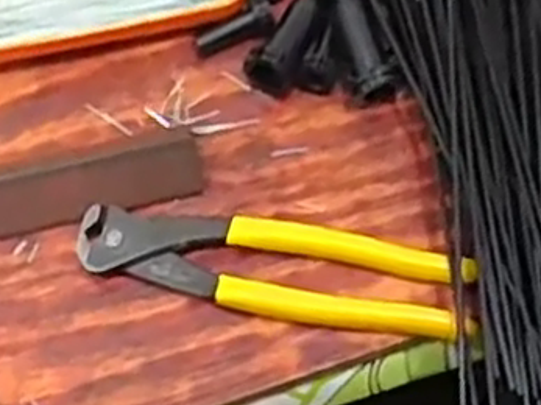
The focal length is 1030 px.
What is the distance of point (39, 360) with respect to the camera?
424 millimetres

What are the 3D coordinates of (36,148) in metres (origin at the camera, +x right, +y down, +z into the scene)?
(-0.105, -0.024, 0.470)

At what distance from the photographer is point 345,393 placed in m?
0.449

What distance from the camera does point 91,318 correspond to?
0.432 m

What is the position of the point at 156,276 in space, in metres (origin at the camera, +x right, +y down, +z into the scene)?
(-0.047, 0.031, 0.431)

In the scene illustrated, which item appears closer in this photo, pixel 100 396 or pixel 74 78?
pixel 100 396

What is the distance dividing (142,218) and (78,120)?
0.065 m

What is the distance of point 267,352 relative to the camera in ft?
1.390

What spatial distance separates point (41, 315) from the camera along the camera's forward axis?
1.417ft

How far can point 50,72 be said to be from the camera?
489mm

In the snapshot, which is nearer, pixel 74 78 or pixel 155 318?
pixel 155 318

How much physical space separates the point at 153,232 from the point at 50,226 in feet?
0.151

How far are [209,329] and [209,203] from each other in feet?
0.190

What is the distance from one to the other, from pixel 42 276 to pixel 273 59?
0.138 m

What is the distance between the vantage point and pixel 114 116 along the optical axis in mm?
475

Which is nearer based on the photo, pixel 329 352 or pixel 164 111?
pixel 329 352

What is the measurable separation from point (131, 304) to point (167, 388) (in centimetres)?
4.0

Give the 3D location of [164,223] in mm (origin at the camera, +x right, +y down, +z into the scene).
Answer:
(-45, 9, 441)

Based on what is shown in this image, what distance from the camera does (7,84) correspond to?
48.6cm

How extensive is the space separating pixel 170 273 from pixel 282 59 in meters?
0.109

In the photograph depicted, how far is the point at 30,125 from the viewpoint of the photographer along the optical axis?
1.562 ft
